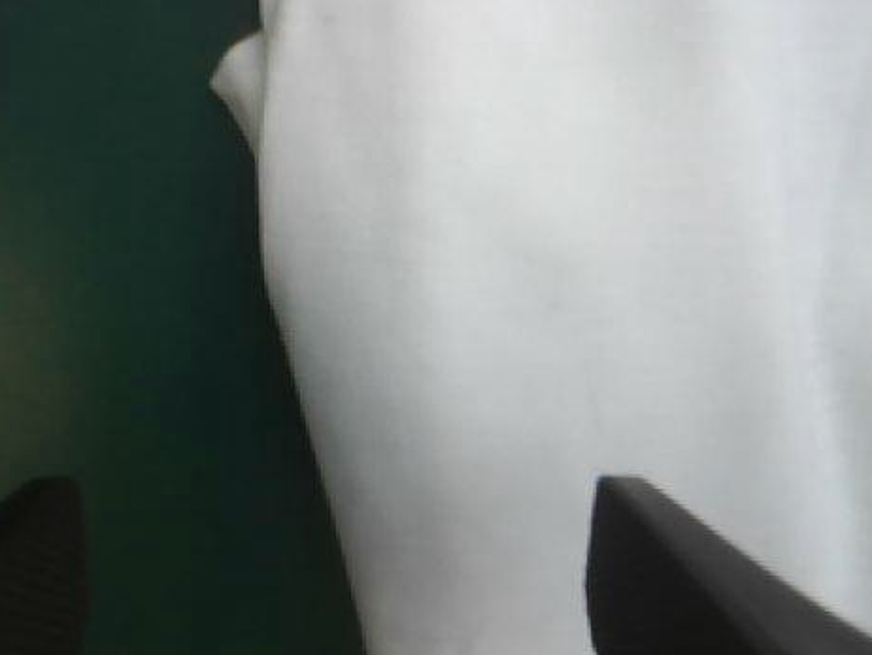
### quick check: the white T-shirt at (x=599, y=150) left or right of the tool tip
Looks like right.

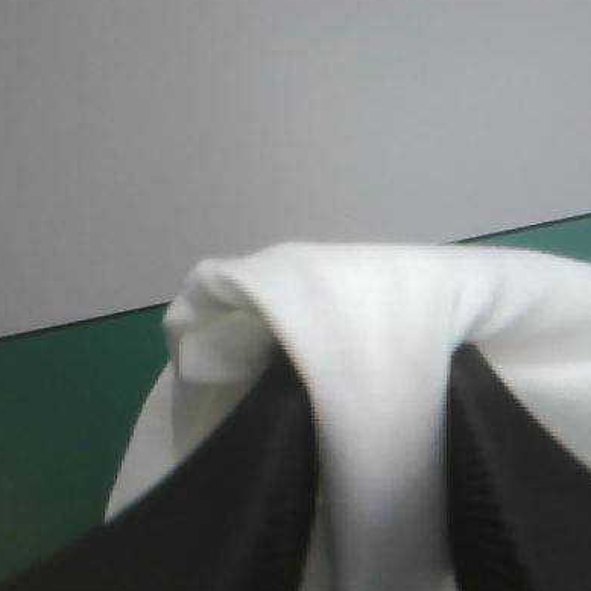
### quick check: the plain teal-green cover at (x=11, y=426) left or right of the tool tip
Looks like left.

